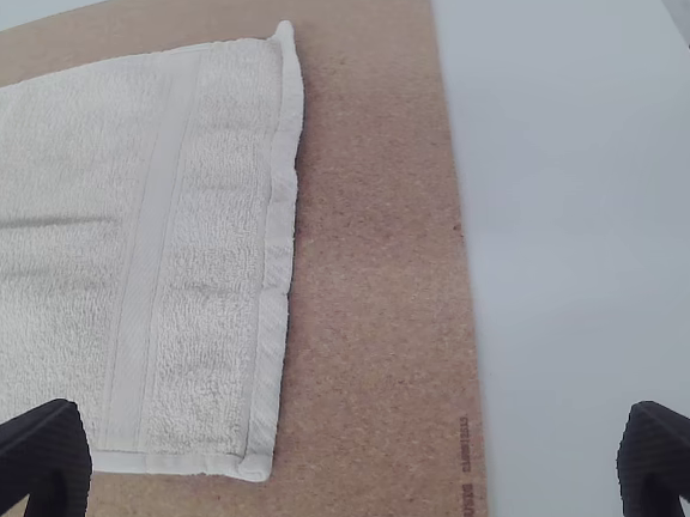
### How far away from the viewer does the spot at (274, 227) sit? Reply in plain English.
The depth is 0.32 m.

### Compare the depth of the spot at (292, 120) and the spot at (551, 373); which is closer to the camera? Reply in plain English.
The spot at (551, 373) is the nearer one.

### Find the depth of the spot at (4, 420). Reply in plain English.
The spot at (4, 420) sits about 0.28 m away.

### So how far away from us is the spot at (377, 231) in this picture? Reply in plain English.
The camera is 0.32 m from the spot at (377, 231).

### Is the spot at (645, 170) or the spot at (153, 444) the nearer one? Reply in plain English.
That would be the spot at (153, 444).

